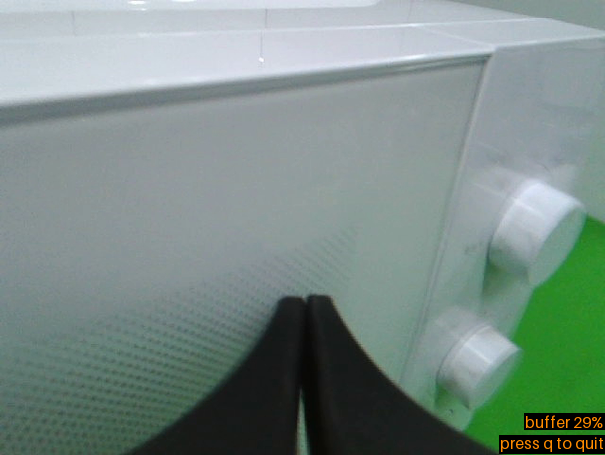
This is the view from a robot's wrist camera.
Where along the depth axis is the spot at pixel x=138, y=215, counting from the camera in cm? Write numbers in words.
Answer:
eight centimetres
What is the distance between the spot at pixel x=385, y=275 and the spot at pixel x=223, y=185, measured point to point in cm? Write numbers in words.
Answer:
seven centimetres
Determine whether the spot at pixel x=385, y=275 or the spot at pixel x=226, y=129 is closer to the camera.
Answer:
the spot at pixel x=226, y=129
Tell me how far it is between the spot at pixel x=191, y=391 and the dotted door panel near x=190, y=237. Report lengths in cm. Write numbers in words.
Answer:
four centimetres
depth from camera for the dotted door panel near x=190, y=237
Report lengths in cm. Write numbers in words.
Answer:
nine centimetres
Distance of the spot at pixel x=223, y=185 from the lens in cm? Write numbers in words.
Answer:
nine centimetres
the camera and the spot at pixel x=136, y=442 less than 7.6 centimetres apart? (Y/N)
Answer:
N
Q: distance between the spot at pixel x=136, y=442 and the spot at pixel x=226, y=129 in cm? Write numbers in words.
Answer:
seven centimetres
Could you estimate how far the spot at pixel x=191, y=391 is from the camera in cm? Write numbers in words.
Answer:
eleven centimetres
